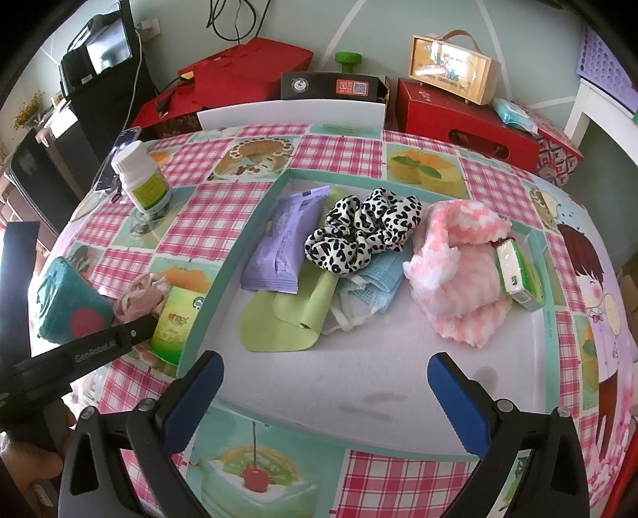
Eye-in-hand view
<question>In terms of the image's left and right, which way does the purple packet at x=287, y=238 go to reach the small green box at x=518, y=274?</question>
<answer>right</answer>
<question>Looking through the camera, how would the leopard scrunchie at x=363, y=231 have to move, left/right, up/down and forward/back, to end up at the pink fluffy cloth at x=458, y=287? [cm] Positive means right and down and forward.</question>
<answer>6.2, 4.2, -3.4</answer>
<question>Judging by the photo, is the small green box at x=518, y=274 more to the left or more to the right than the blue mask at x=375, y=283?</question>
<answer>right</answer>
